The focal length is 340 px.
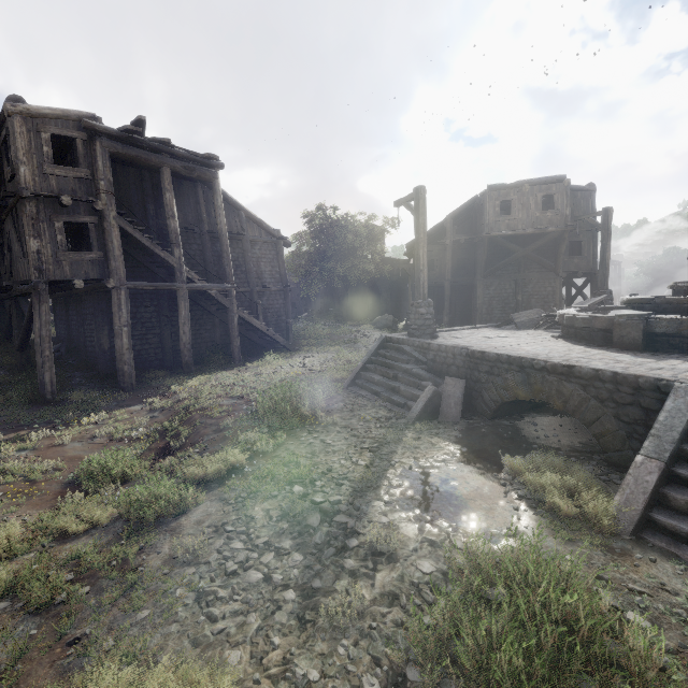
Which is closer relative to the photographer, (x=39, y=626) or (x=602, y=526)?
(x=39, y=626)

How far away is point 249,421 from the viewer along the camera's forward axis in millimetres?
8648

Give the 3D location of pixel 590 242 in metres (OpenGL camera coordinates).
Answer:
(16.32, 6.72, -22.75)

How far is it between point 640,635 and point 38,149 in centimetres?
1730

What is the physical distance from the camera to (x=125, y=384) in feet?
42.3

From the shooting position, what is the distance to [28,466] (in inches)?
299

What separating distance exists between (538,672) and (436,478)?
2.98 meters

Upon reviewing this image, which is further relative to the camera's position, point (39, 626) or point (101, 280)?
point (101, 280)

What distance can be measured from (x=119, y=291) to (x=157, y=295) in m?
3.09

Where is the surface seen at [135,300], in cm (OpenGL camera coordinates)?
(-921, 193, -1523)

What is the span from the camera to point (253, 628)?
3189 mm

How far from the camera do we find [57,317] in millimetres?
18844

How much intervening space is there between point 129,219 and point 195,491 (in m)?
11.7

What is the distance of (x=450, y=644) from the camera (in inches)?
116

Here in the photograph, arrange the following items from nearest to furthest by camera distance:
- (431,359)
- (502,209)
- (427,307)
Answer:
(431,359) < (427,307) < (502,209)

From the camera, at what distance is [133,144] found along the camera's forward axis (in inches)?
531

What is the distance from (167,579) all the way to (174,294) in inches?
591

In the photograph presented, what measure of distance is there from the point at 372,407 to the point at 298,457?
3336 mm

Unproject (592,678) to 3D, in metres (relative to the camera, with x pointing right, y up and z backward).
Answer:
(1.81, -2.44, -2.50)

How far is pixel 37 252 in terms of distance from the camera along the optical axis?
36.5 feet

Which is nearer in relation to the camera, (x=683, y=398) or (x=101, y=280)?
(x=683, y=398)

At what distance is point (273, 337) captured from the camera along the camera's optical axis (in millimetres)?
18219

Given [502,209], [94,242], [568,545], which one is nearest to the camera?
[568,545]
